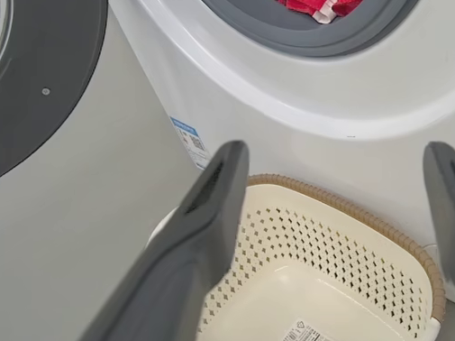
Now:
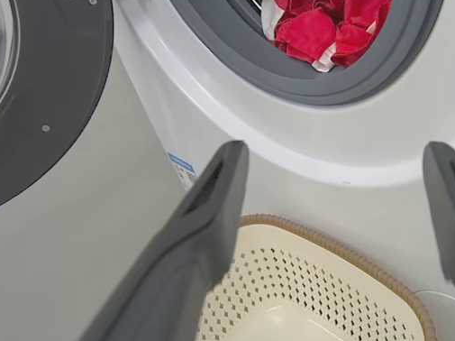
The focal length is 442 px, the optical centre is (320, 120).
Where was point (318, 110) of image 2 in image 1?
[319, 62]
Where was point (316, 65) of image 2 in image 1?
[317, 16]
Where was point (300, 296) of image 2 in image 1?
[307, 255]
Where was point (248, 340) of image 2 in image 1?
[256, 299]
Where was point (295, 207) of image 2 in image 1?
[299, 166]
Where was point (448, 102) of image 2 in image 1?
[454, 44]
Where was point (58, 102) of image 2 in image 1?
[54, 63]
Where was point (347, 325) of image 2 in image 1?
[354, 282]
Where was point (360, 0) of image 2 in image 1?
out of view
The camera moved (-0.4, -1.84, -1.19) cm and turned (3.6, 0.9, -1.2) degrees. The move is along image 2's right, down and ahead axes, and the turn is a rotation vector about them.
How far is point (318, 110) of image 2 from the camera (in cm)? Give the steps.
Same point in image 1: (319, 62)
Lens distortion: small
Corrected for the turn = (319, 62) rotated by (-3.6, -0.9, 1.2) degrees = (313, 90)
Parallax in y = 90 − 110 = -20 px
Pixels from centre = 90 − 120 = -30 px
Depth = (focal length × move down − pixels from centre × move ahead) / parallax = (442 × (-1.84) − (-30) × (-1.19)) / (-20) = (-813.28 − 35.7) / (-20) = -848.98 / (-20) = 42.4 cm
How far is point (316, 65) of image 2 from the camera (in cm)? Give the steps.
Same point in image 1: (317, 16)
Lens distortion: small
Corrected for the turn = (317, 16) rotated by (-3.6, -0.9, 1.2) degrees = (312, 45)
Parallax in y = 45 − 65 = -20 px
Pixels from centre = 45 − 120 = -75 px
Depth = (focal length × move down − pixels from centre × move ahead) / parallax = (442 × (-1.84) − (-75) × (-1.19)) / (-20) = (-813.28 − 89.25) / (-20) = -902.53 / (-20) = 45.1 cm
